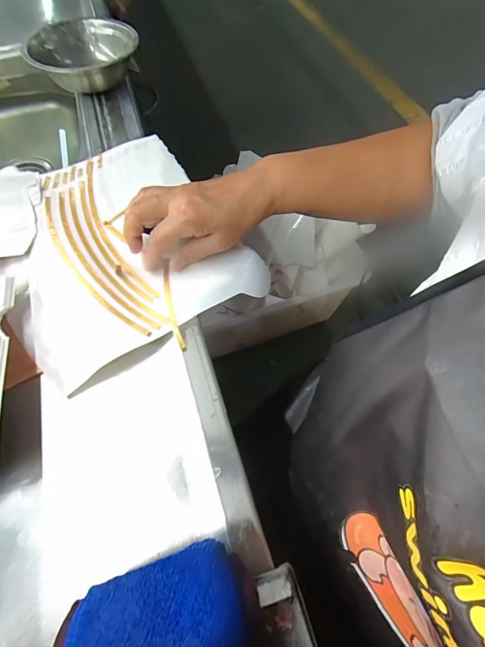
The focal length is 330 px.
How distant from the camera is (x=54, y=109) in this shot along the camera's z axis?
0.638m

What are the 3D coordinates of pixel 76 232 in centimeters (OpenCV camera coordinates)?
(-18.5, -10.1, 36.2)

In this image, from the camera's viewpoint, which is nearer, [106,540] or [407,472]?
[407,472]

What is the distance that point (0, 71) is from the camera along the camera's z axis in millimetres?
615

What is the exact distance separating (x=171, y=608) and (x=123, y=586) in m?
0.035

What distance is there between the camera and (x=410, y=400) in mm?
169

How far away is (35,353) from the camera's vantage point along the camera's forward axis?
30.7cm

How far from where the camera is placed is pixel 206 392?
0.933ft

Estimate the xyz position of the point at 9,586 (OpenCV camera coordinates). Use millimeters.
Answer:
(-168, 189, 234)

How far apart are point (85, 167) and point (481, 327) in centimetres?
45.8

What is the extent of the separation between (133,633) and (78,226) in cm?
36.0

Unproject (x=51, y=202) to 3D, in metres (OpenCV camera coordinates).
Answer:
(-0.226, -0.143, 0.385)

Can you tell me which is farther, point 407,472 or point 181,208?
point 181,208

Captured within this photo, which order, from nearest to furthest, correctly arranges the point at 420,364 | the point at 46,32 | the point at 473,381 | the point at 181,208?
the point at 473,381 < the point at 420,364 < the point at 181,208 < the point at 46,32

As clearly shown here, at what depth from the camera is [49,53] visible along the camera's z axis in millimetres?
499

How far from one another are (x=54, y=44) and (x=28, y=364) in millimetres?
528

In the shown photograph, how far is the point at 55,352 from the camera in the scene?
30.7 centimetres

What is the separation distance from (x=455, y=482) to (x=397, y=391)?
0.161 feet

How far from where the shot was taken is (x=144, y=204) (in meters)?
0.297

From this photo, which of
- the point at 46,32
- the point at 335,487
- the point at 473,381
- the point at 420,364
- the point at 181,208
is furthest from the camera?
the point at 46,32

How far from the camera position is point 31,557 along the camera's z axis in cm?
24.5

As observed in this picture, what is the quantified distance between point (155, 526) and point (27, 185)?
406mm

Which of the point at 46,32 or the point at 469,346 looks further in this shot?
the point at 46,32
